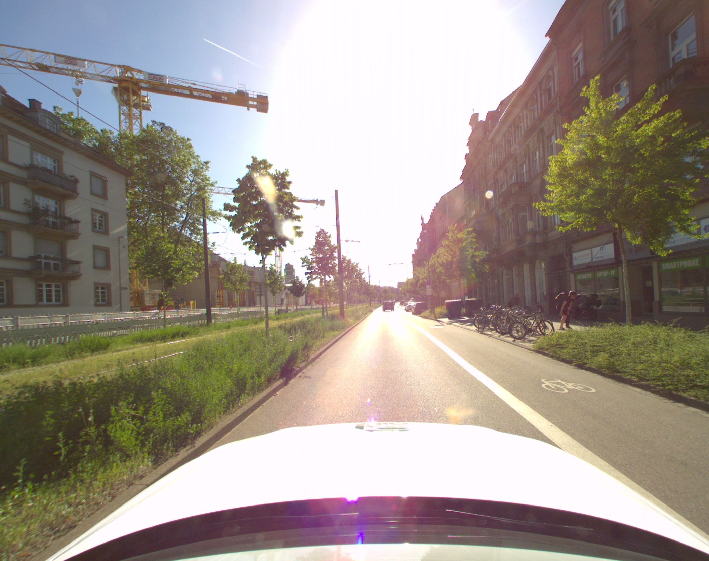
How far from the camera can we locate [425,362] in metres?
8.07

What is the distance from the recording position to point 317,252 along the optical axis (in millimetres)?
18943

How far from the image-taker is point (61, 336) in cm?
1472

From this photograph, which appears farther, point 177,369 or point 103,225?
point 103,225

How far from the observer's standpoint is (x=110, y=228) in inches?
1246

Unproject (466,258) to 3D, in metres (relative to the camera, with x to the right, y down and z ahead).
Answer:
(9.36, -1.81, 26.59)

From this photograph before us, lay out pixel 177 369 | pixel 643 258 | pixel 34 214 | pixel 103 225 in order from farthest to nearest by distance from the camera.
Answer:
pixel 103 225 → pixel 34 214 → pixel 643 258 → pixel 177 369

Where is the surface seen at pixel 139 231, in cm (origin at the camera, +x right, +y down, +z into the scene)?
(-2535, -559, 4115)

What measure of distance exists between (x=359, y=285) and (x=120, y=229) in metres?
24.2

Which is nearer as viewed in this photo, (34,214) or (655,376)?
(655,376)

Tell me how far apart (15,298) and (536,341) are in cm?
3138

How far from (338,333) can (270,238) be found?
6.48m

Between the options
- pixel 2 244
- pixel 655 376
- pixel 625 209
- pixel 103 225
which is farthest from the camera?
pixel 103 225

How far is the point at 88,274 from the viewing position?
1140 inches

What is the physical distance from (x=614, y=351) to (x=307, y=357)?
6.85 m

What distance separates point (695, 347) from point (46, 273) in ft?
111

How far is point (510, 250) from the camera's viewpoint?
2435 cm

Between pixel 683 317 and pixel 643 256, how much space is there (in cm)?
262

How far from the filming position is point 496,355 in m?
8.57

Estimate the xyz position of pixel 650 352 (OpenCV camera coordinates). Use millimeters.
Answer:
(5373, 1292, 5458)

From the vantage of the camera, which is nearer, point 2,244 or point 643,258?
point 643,258

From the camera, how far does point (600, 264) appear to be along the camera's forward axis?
45.1 feet

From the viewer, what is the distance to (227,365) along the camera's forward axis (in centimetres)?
628
